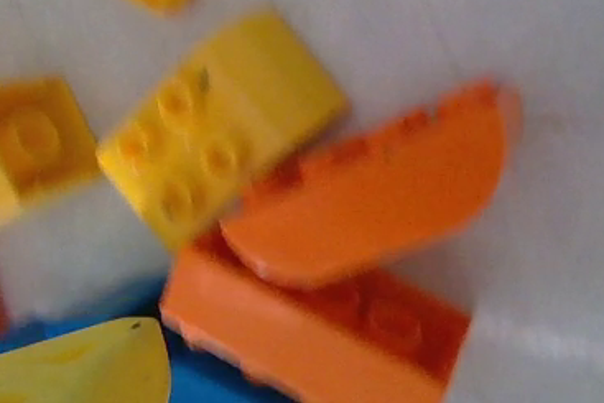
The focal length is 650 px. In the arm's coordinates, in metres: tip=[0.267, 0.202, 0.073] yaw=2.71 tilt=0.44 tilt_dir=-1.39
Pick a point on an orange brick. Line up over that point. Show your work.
Orange brick: at (366, 346)
Spot straight below the gripper: (475, 227)
Offset right in the image ≈ -0.016 m
Offset up in the image ≈ -0.017 m
Image right, in the arm's axes = (cos(yaw), sin(yaw)) = (cos(2.71), sin(2.71)) = (-0.908, 0.418)
Image up, in the arm's axes = (-sin(yaw), cos(yaw)) = (-0.418, -0.908)
Move = offset right × image right + offset up × image up = -0.016 × (-0.908, 0.418) + (-0.017) × (-0.418, -0.908) = (0.022, 0.009) m
Goal = tip + move = (0.267, 0.202) + (0.022, 0.009) = (0.289, 0.211) m
Distance to move = √(0.022² + 0.009²) = 0.024 m
Already lined up (within 0.02 m)? 0.024 ≥ 0.02, so no
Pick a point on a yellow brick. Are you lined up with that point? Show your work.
Yellow brick: at (249, 96)
Spot straight below the gripper: (475, 227)
Offset right in the image ≈ -0.047 m
Offset up in the image ≈ 0.032 m
Image right, in the arm's axes = (cos(yaw), sin(yaw)) = (cos(2.71), sin(2.71)) = (-0.908, 0.418)
Image up, in the arm's axes = (-sin(yaw), cos(yaw)) = (-0.418, -0.908)
Move = offset right × image right + offset up × image up = -0.047 × (-0.908, 0.418) + 0.032 × (-0.418, -0.908) = (0.029, -0.049) m
Goal = tip + move = (0.267, 0.202) + (0.029, -0.049) = (0.296, 0.153) m
Distance to move = √(0.029² + (-0.049)²) = 0.057 m
Lined up (within 0.02 m)? 0.057 ≥ 0.02, so no
